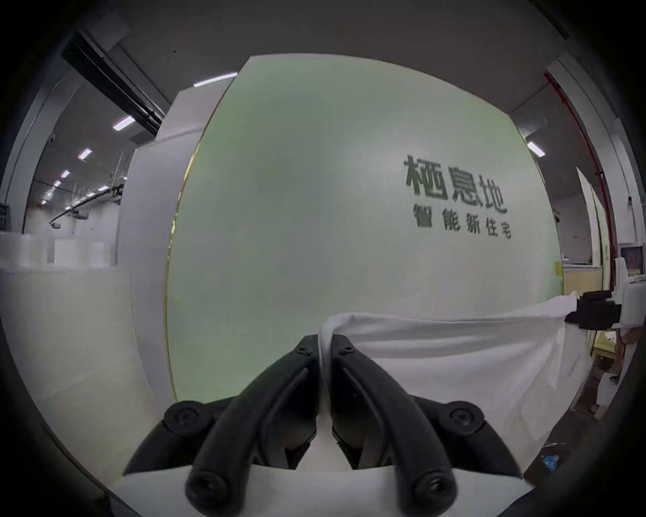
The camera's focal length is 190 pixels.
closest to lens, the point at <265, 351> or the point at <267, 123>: The point at <265, 351>
